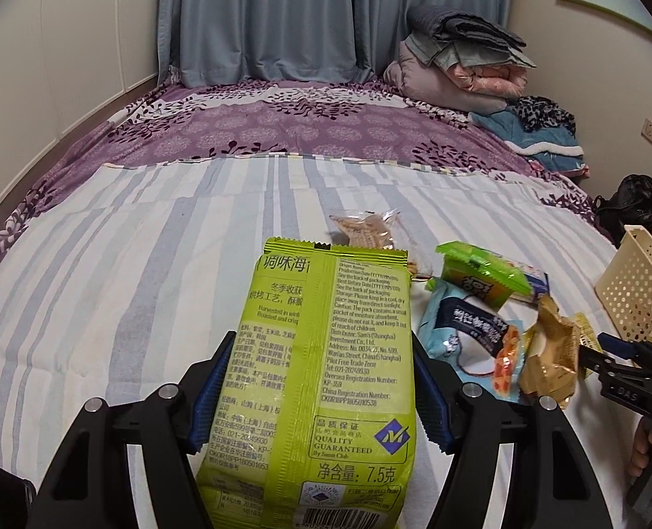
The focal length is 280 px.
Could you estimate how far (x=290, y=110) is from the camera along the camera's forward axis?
782mm

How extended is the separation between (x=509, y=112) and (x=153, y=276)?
1.46m

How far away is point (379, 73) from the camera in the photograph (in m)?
1.21

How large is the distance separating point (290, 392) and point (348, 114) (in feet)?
2.95

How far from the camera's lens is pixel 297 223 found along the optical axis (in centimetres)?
30.2

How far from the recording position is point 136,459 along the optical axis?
0.11 meters

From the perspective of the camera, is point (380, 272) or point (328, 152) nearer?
point (380, 272)

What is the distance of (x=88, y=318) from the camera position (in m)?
0.18

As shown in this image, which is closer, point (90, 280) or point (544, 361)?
point (544, 361)

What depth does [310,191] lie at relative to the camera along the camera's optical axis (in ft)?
1.19

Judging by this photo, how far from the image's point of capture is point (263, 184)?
0.45m

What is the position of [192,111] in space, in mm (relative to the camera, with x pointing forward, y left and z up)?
(749, 440, 510)

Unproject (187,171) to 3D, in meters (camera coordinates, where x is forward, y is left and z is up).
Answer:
(0.465, 0.264, 0.179)

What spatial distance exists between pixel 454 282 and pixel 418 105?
1.11m

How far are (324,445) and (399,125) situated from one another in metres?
0.91

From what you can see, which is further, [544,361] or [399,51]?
[399,51]

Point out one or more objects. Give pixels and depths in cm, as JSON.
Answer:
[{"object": "green seaweed packet", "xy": [321, 353], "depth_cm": 8.9}, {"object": "striped bed sheet", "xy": [140, 285], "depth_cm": 21.2}]

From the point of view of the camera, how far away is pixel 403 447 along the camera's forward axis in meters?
0.07
